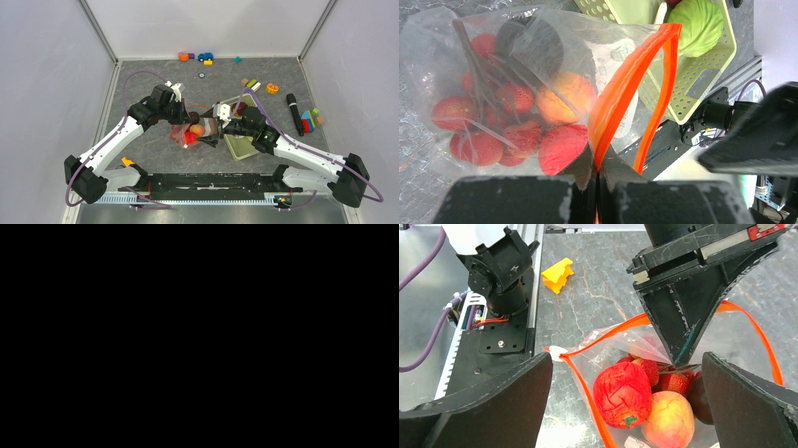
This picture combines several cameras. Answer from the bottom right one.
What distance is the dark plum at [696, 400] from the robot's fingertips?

7.4in

